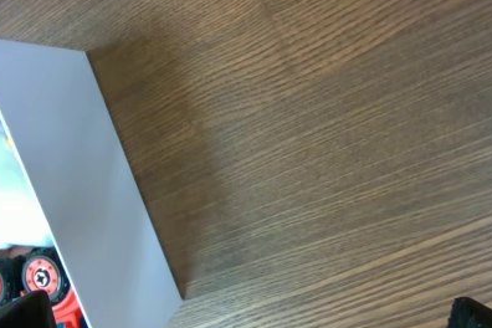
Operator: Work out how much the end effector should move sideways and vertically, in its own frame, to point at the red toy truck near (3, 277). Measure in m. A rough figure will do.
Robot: To line the gripper up with the red toy truck near (3, 277) in its own frame, it should move 0.15 m left and 0.09 m down.
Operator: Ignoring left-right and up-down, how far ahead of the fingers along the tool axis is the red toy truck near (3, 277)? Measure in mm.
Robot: The axial distance from the jaws to the red toy truck near (3, 277) is 119 mm.
